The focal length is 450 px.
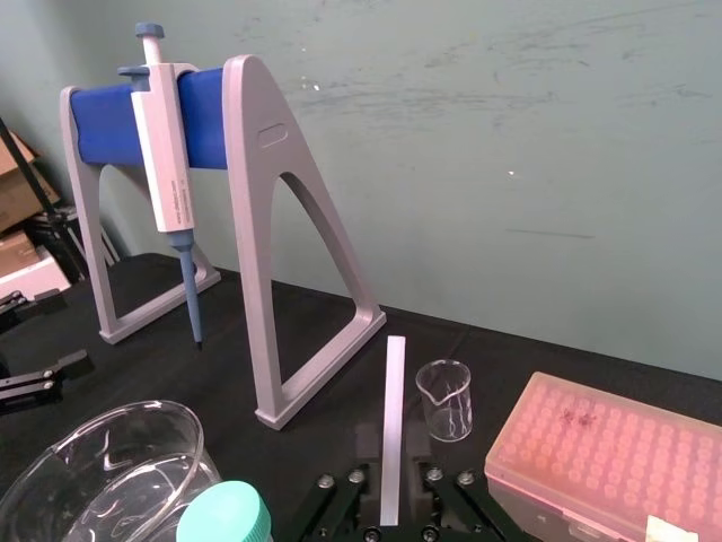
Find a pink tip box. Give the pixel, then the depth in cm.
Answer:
(598, 452), 25.0 cm

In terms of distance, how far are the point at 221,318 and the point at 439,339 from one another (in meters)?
0.27

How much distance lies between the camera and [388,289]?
0.88 meters

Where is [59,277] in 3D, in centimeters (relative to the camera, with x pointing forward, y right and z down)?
(151.5, -105.4, -0.4)

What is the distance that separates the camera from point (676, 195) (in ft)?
1.69

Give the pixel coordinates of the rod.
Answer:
(392, 428)

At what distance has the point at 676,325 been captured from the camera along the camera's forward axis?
594 millimetres

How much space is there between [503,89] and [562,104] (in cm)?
7.5

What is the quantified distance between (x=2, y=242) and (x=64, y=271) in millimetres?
197

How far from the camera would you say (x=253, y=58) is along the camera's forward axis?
0.29m

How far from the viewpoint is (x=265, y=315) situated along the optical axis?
0.34 metres

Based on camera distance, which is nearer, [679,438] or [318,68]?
[679,438]

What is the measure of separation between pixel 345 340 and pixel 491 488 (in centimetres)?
20.7

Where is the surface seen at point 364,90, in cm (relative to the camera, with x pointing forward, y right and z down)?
(68.1, -0.1, -28.8)

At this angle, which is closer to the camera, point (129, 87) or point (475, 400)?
point (475, 400)

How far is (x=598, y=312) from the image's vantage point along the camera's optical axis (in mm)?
648

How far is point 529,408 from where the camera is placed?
0.28m

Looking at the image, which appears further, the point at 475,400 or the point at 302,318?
the point at 302,318

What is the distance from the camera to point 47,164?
1.54 metres
